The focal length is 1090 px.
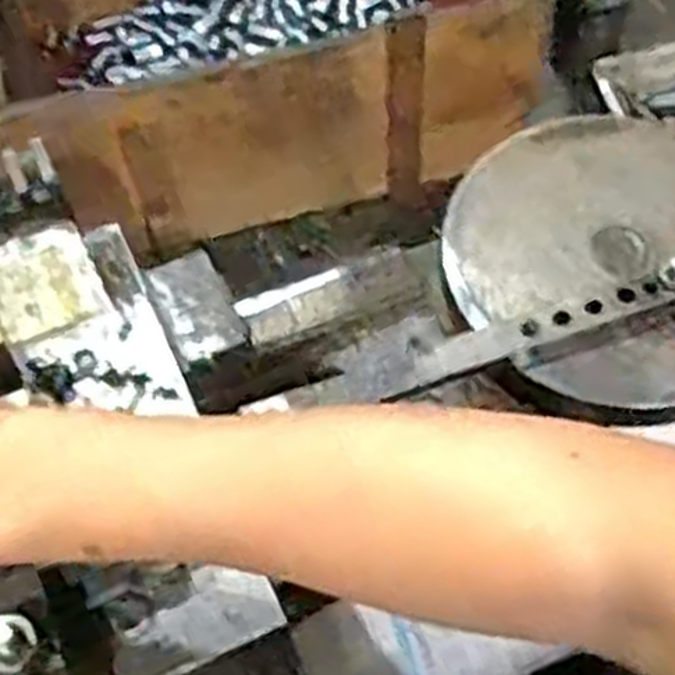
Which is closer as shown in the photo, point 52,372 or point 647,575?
point 647,575

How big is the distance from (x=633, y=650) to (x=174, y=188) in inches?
19.79

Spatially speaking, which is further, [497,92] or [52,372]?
[497,92]

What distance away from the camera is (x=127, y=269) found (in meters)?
0.604

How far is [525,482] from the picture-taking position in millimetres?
308

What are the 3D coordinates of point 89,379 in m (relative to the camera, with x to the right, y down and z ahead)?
(-0.113, 0.019, 0.505)

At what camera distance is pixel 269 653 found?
46.9 cm

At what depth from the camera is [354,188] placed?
2.513ft

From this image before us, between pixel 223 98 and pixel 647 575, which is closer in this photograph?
pixel 647 575

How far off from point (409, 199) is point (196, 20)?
216 millimetres

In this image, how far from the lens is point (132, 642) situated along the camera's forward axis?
0.439 m

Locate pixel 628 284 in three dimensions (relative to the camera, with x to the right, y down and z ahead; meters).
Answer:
(0.152, -0.028, 0.563)

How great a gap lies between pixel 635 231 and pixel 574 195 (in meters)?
0.041

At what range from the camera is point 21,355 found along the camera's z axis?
512mm

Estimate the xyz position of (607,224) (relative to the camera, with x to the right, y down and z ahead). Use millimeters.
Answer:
(150, -63, 600)

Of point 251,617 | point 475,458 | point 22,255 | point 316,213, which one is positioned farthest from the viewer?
point 316,213

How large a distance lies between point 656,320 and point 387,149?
25.8cm

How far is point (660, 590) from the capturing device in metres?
0.277

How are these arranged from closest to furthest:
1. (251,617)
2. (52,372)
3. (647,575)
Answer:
(647,575), (251,617), (52,372)

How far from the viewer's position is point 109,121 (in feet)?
2.187

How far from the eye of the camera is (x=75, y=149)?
26.71 inches

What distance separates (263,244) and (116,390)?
0.297 m

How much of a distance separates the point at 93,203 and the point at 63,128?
0.062m
